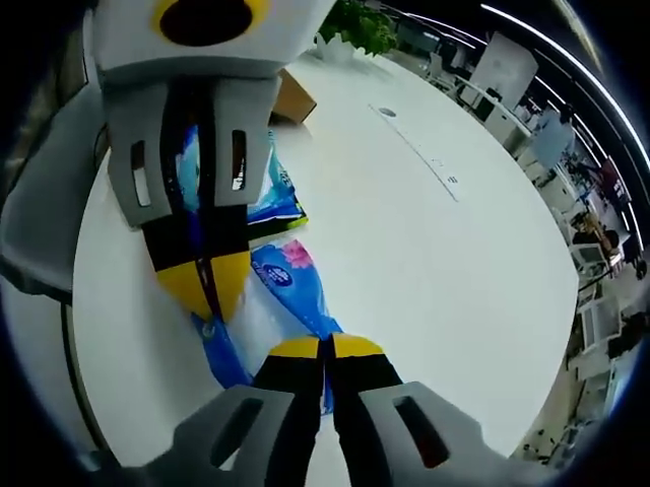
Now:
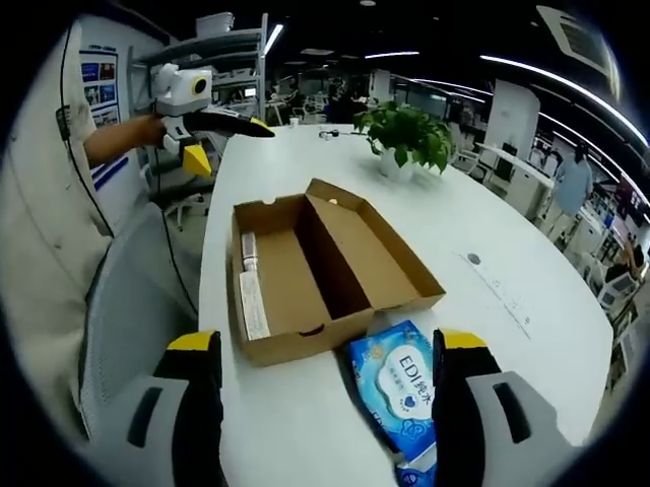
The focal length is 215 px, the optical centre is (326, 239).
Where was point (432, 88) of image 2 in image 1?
[426, 26]
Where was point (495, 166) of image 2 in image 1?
[474, 105]
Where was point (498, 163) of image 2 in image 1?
[478, 103]
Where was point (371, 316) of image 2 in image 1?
hidden
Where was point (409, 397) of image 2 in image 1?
hidden
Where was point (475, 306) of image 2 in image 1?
[370, 140]
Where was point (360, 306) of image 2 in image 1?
hidden
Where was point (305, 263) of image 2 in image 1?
hidden
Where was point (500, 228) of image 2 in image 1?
[440, 113]
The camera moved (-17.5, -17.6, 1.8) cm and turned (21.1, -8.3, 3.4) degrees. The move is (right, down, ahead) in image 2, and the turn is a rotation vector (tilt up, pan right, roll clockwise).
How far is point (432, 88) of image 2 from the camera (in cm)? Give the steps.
Same point in image 1: (426, 26)
Lens distortion: too large to triangulate
Depth by eye ≈ 435.2 cm
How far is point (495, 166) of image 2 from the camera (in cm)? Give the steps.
Same point in image 1: (474, 105)
Lens distortion: too large to triangulate
Depth by eye ≈ 319.4 cm
